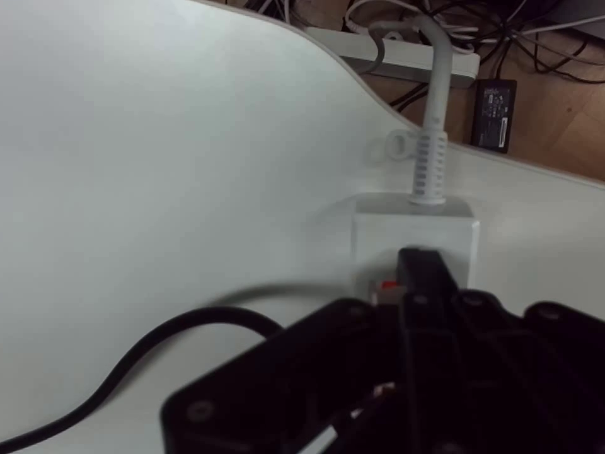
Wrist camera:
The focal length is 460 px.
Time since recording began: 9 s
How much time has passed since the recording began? 9 seconds have passed since the recording began.
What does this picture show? A black gripper is over a white power strip end on a pale tabletop, with a tangle of cables on the floor beyond the table's edge.
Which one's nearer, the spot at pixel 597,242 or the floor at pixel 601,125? The spot at pixel 597,242
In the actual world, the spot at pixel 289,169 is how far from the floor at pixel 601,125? About 886mm
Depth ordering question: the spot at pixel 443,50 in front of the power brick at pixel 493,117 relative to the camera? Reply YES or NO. YES
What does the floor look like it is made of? Wood or wood-look laminate
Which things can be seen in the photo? Black gripper, white block with a cord, black cable, white table, power strip, black adapter, floor cables
